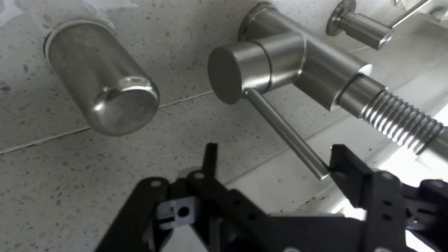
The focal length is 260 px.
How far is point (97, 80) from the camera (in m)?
0.133
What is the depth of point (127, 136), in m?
0.213
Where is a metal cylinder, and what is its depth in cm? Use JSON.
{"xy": [111, 88], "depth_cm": 13.1}
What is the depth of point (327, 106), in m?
0.212
